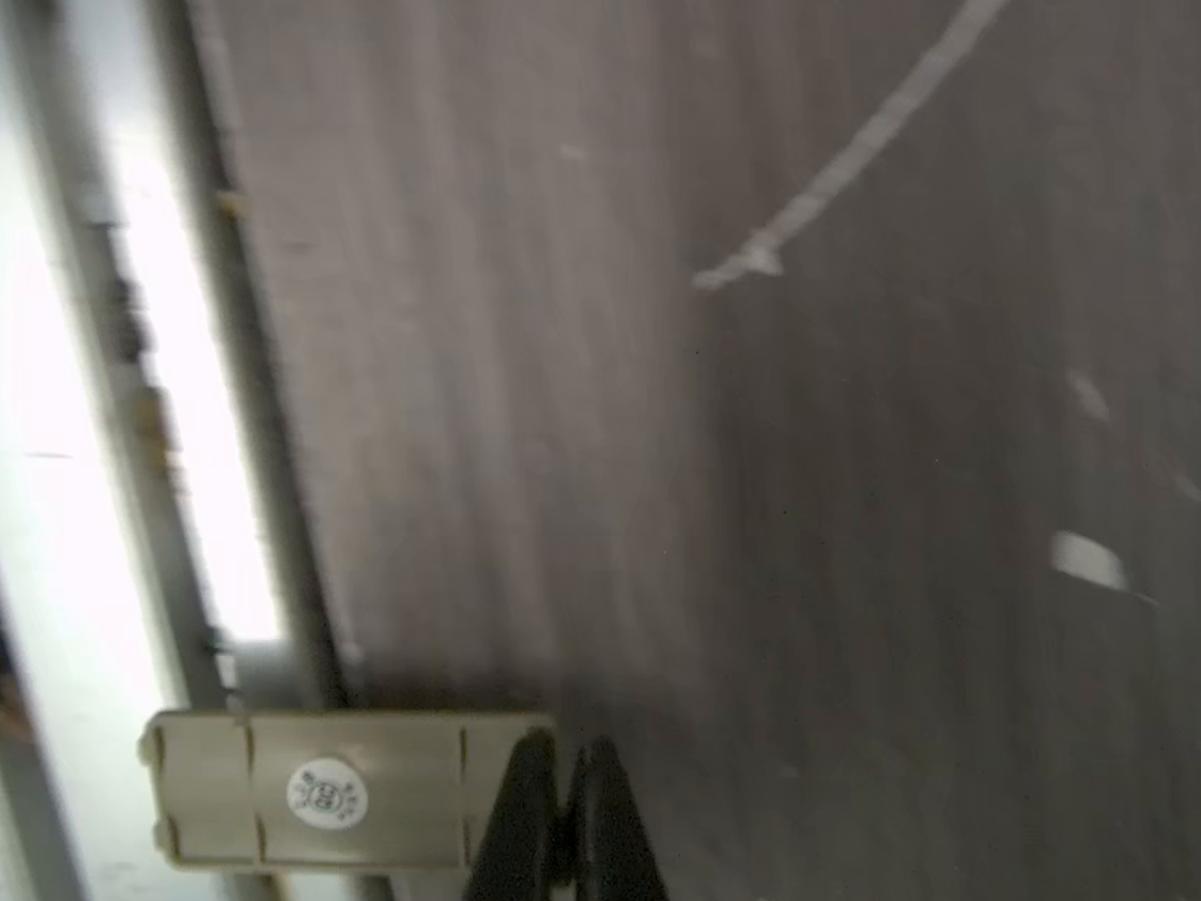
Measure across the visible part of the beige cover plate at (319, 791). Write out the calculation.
Actual size ≈ 2.1 cm
Opposite edges: (345, 712), (345, 871)
Size in pixels = 871 - 712 = 159 px
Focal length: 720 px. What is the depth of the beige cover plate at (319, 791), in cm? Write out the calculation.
Distance = focal length * actual size / size in pixels = 720 * 2.1 / 159 = 9.5 cm
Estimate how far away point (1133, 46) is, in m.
0.10
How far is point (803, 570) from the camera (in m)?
0.11
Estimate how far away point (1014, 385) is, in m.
0.11
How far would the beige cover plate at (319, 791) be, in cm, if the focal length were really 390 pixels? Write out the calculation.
Distance = focal length * actual size / size in pixels = 390 * 2.1 / 159 = 5.2 cm
